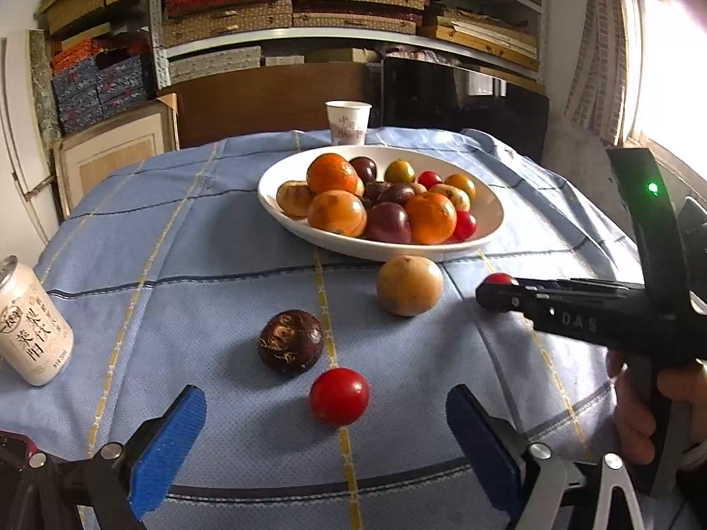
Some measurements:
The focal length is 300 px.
Question: Measure the width of the red tomato at column 339, row 397 from the image. Report lengths in cm.
Answer: 2.9 cm.

Question: Measure the width of the dark brown chestnut-like fruit at column 290, row 344 from the image. Report lengths in cm.
Answer: 3.8 cm.

Question: What's the depth to the dark brown chestnut-like fruit at column 290, row 344, in cm?
Answer: 16.7 cm.

Question: Determine whether the red tomato at column 339, row 397 or the paper cup is closer to the camera.
Answer: The red tomato.

